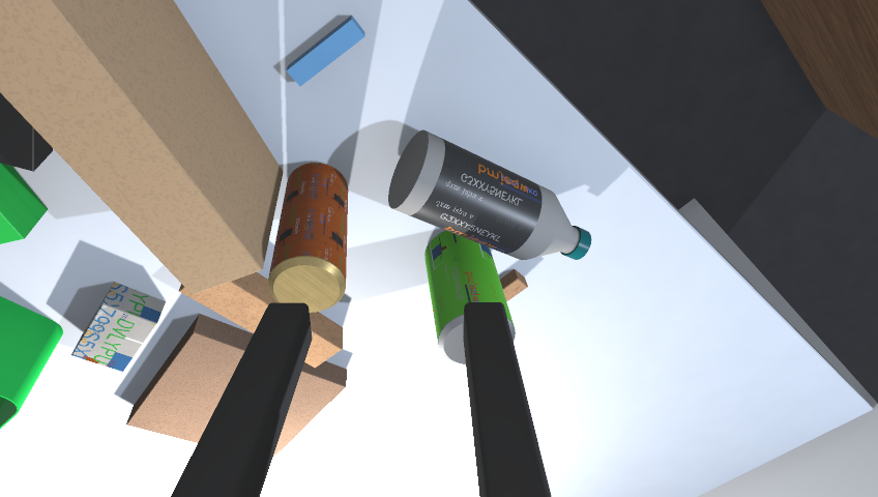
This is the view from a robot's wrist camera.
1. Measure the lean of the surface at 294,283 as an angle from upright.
90°
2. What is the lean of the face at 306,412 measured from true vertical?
90°
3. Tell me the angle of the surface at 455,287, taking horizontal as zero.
90°
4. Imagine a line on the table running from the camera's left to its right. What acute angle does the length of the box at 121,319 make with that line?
50°
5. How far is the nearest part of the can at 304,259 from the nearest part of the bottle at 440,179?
1.4 in
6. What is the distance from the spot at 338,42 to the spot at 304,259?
6.3 in
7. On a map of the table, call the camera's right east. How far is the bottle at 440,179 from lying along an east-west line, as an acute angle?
30°
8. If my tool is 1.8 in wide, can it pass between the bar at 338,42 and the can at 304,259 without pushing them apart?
yes
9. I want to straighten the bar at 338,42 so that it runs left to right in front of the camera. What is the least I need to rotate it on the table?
34°
